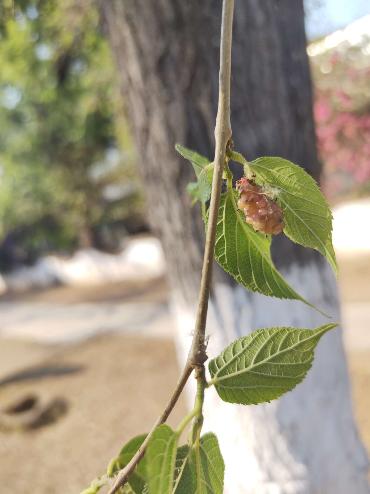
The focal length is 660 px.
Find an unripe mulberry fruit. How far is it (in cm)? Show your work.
Pixel: (259, 208)
Edge pixels: (238, 180), (278, 233)
Size in the image = sqrt((278 - 238)^2 + (233 - 180)^2) = 66 px
Actual size: about 2.0 cm
Depth = focal length * actual size / size in the image = 660 * 2.0 / 66 = 20.0 cm
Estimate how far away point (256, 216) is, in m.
0.197
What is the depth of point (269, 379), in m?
0.195
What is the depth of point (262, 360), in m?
0.194
